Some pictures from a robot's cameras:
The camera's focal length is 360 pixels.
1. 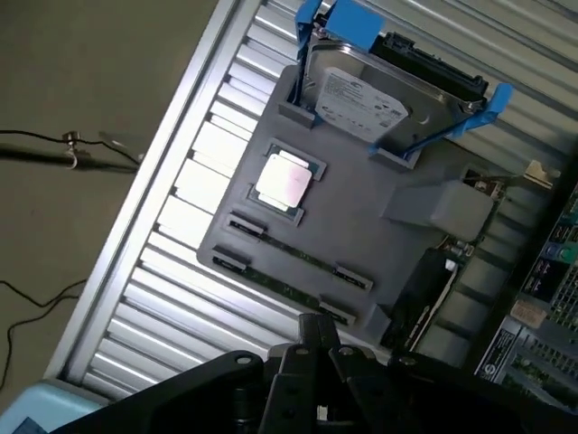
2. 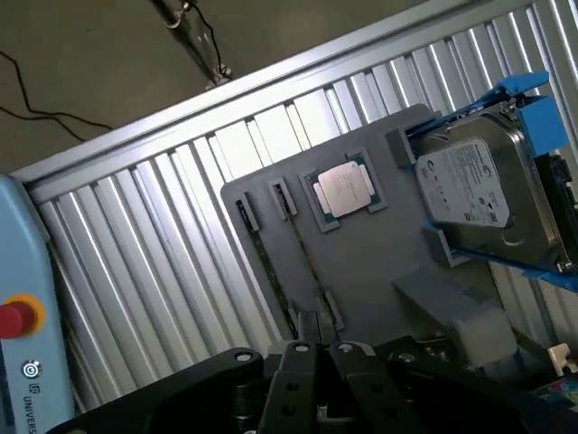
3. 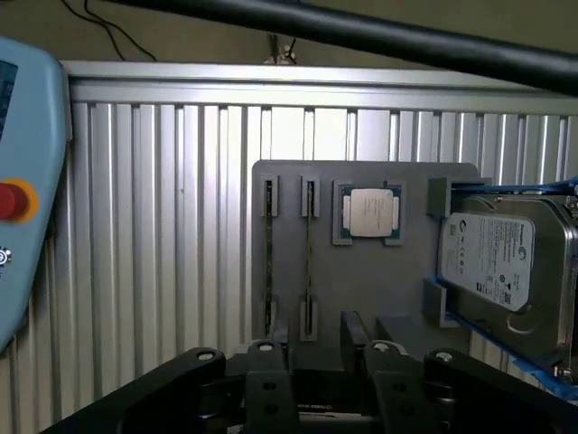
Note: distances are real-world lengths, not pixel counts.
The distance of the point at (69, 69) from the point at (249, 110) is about 166 millimetres.
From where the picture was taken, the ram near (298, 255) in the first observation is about 335 millimetres away.
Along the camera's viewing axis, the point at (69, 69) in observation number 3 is 316 millimetres out.
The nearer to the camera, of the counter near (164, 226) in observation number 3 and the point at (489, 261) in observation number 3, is the point at (489, 261) in observation number 3.
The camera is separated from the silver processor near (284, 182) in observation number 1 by 321 millimetres.
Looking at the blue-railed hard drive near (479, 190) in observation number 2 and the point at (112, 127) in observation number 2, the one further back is the point at (112, 127) in observation number 2.
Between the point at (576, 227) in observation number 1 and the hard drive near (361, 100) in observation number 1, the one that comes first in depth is the hard drive near (361, 100) in observation number 1.
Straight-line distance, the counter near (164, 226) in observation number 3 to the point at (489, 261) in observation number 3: 271 millimetres.
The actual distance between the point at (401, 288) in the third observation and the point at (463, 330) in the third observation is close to 76 millimetres.
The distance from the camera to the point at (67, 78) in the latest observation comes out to 302 millimetres.
